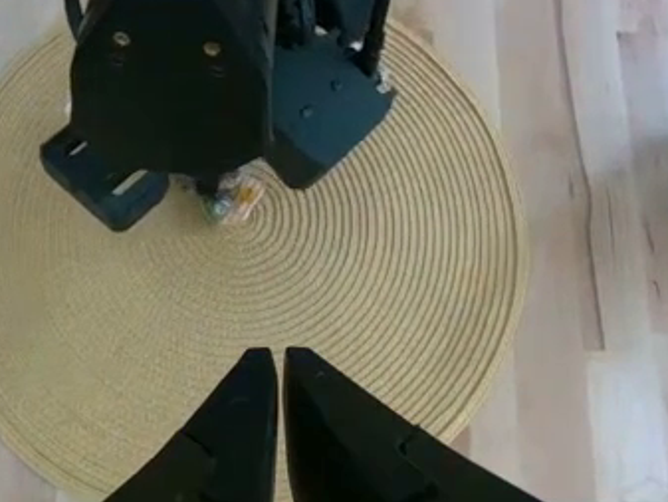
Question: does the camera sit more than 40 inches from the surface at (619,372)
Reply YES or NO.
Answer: NO

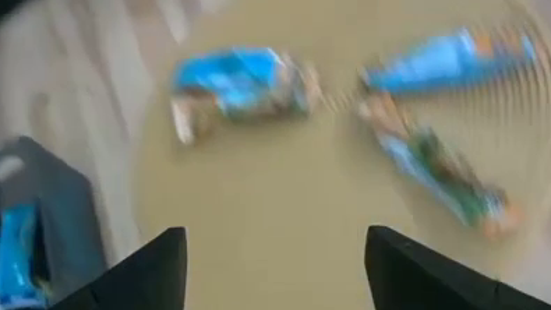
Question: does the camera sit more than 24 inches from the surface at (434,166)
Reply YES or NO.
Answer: NO

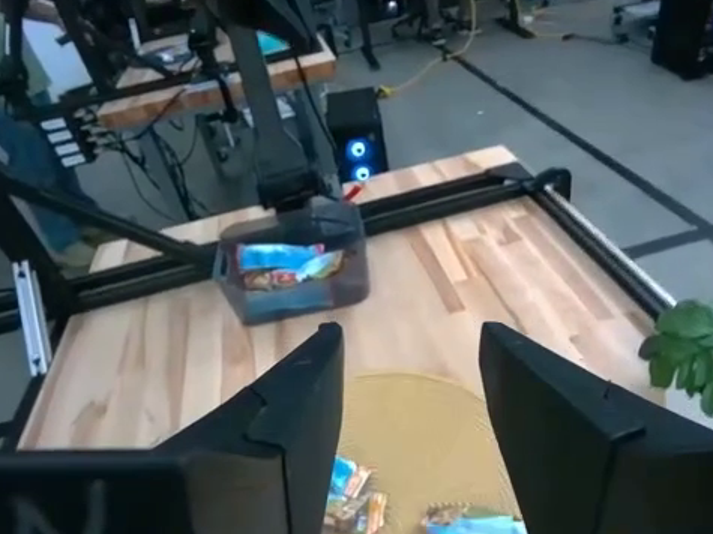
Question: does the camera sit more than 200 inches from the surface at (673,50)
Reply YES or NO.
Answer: NO

